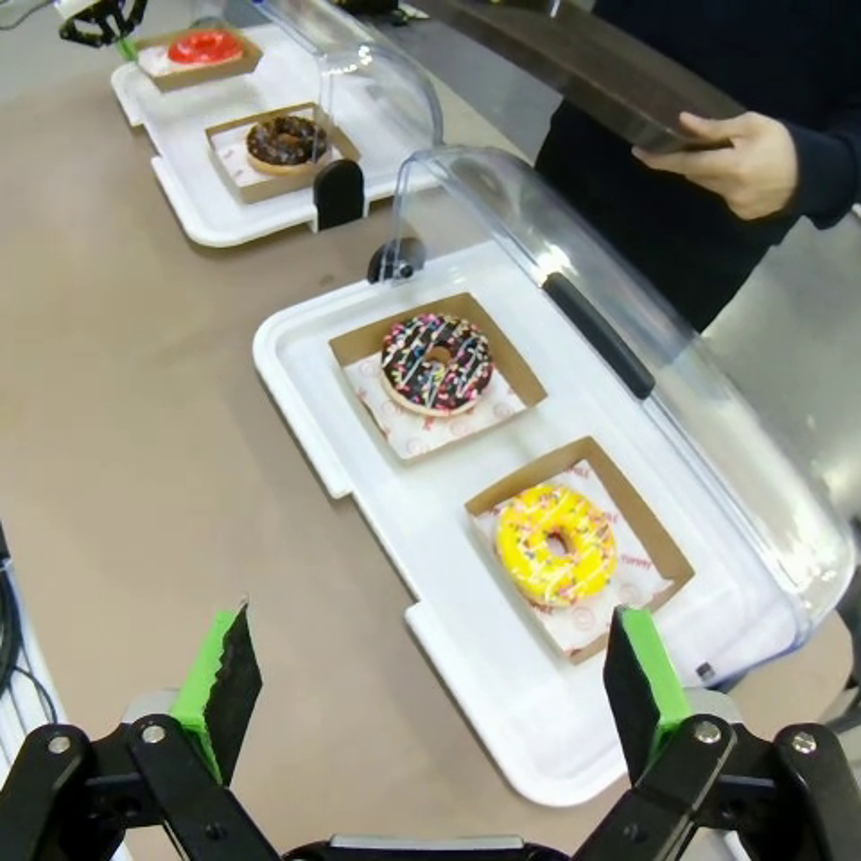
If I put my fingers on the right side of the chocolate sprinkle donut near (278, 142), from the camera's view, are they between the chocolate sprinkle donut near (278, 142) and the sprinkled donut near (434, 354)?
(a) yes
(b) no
a
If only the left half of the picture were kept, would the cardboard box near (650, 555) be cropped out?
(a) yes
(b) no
a
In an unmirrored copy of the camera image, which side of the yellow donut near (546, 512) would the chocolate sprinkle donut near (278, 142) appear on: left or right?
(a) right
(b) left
b
